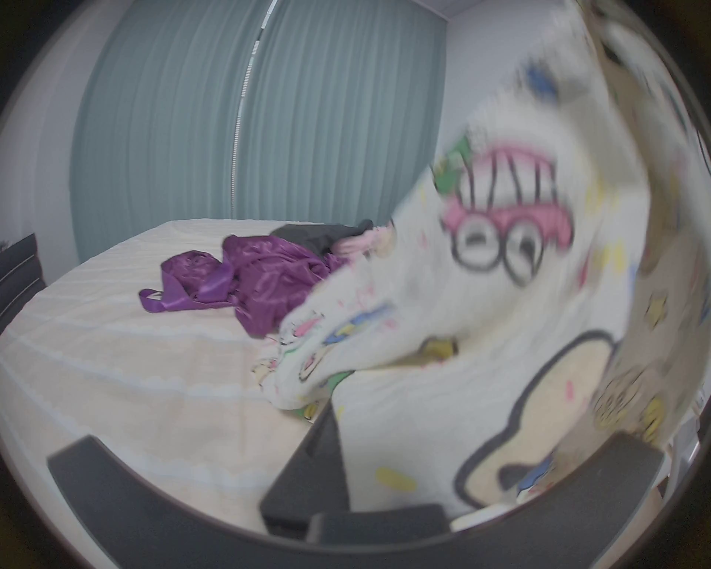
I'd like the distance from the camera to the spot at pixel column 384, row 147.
1.36 metres

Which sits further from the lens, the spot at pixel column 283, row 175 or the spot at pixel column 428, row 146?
the spot at pixel column 428, row 146

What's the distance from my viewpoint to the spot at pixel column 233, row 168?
1.05 metres

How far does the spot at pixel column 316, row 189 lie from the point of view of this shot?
1.33 metres

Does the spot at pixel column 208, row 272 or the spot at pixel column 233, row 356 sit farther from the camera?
the spot at pixel column 208, row 272

